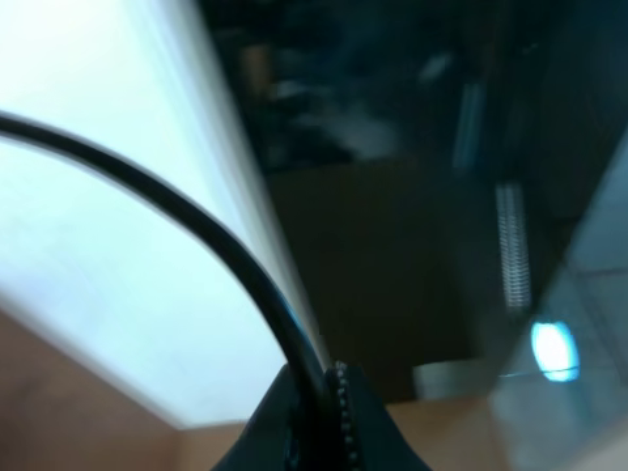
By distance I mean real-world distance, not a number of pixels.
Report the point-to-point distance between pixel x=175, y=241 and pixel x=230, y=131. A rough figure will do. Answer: ~16 centimeters
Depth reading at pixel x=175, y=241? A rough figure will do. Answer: ~51 centimeters
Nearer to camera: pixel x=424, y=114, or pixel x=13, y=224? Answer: pixel x=13, y=224
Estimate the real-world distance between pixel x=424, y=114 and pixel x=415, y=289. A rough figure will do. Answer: ~41 centimeters
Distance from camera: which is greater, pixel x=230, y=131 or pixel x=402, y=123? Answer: pixel x=402, y=123
